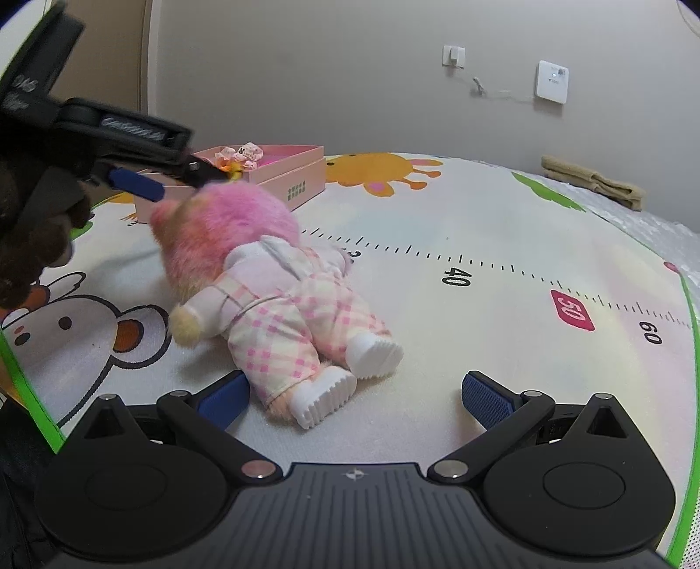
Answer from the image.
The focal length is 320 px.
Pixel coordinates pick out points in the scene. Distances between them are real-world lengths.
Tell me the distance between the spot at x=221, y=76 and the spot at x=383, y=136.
825 millimetres

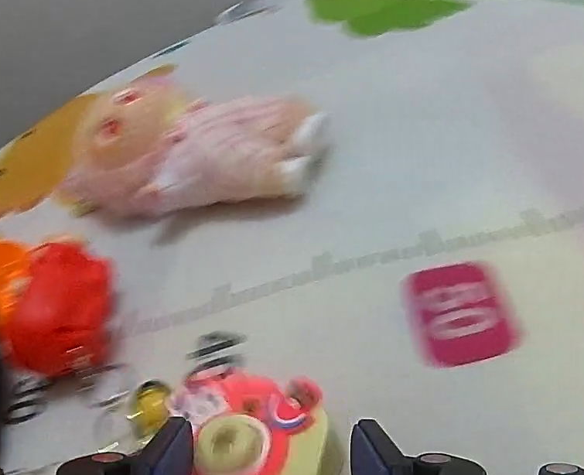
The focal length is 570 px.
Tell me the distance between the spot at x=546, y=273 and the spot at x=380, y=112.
176 millimetres

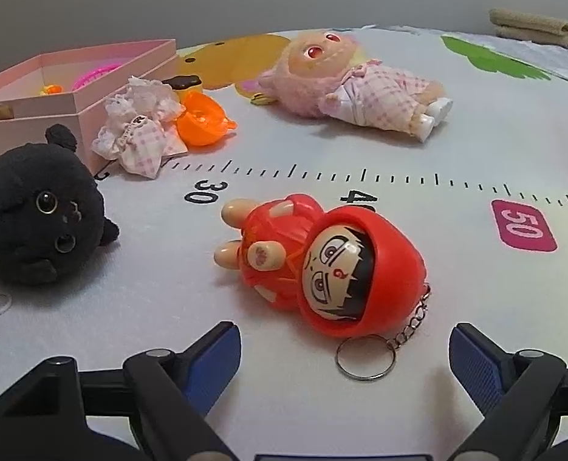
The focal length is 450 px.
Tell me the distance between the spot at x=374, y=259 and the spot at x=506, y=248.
109 millimetres

